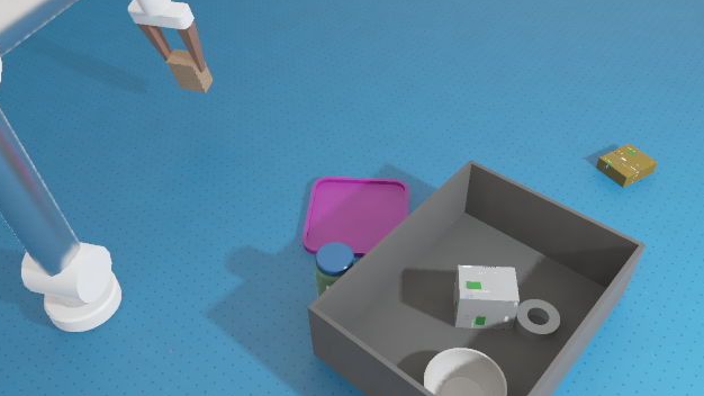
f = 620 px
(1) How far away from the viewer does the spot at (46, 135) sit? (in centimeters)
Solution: 135.0 cm.
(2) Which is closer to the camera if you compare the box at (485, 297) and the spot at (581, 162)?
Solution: The box at (485, 297).
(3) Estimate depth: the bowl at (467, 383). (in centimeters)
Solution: 89.4 cm.
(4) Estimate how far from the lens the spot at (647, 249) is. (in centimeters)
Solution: 107.4 cm.
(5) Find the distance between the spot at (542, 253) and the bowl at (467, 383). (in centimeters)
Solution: 28.9 cm.
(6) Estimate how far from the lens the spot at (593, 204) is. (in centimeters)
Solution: 115.3 cm.
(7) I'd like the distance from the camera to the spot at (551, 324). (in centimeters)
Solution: 94.4 cm.
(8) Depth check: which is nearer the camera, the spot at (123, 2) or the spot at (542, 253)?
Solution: The spot at (542, 253).
